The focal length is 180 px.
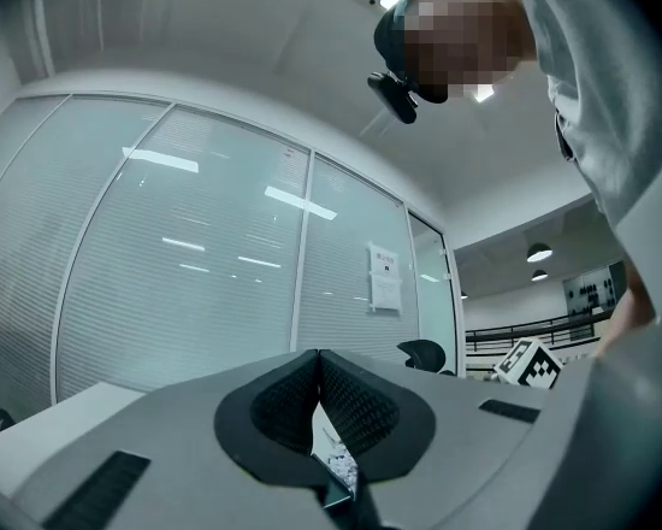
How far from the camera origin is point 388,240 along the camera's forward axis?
1.61m

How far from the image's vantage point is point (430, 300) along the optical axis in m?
1.87

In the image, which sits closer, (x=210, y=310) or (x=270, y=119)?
(x=210, y=310)

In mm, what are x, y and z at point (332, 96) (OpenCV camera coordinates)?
(60, -2143, 1827)

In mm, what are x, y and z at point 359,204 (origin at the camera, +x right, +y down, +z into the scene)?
(246, -522, 1514)

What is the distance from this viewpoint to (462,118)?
6.289ft

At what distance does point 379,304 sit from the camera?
4.375ft

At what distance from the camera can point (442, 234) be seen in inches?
98.62

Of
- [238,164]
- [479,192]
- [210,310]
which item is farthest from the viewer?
[479,192]

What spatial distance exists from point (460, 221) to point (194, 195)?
10.956 feet

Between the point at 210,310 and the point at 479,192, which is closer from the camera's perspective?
the point at 210,310

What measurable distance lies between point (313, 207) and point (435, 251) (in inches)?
73.52

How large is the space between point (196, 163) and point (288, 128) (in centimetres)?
87.1

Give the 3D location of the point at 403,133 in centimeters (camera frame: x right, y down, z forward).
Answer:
(106.3, -186.8, 217.9)

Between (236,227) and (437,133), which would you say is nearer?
(236,227)

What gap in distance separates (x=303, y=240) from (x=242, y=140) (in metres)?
0.86

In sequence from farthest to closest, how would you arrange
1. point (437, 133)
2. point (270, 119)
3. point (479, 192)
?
point (479, 192)
point (437, 133)
point (270, 119)

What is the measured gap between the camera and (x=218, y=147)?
36.55 inches

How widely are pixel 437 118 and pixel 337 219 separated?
2376mm

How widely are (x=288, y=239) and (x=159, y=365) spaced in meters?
0.91

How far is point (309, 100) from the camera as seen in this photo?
1636mm

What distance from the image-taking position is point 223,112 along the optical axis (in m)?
0.99

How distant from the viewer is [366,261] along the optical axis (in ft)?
4.48
